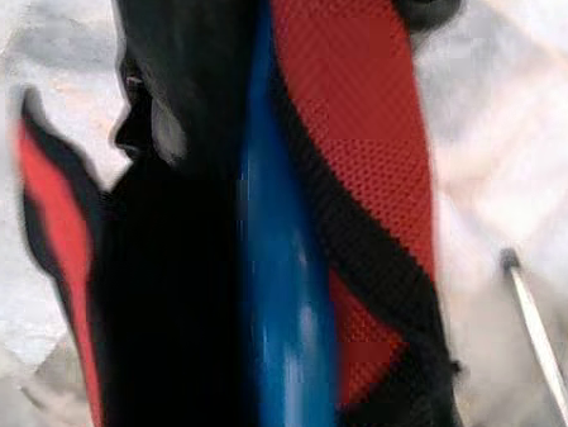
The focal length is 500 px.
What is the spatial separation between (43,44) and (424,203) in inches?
31.37

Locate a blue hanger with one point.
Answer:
(286,378)

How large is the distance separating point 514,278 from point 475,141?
0.283 metres

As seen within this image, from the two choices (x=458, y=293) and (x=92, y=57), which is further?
(x=458, y=293)

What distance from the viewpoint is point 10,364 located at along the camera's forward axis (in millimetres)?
996

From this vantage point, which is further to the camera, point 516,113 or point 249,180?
point 516,113

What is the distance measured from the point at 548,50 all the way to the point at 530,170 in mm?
192

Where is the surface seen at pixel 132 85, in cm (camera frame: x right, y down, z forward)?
(-3.4, -2.9, 11.0)

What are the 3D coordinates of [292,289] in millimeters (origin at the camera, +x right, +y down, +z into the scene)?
(1, 9, 62)

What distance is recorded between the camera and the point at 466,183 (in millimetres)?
854

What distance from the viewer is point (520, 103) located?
800 millimetres

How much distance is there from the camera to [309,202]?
0.061 m

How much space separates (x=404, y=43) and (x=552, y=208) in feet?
3.061

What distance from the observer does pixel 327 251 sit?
0.062 meters

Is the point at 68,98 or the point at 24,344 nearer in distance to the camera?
the point at 68,98

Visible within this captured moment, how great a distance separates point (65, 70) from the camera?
0.735 metres

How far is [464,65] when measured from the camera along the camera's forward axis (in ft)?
2.522

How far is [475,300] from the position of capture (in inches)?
37.79
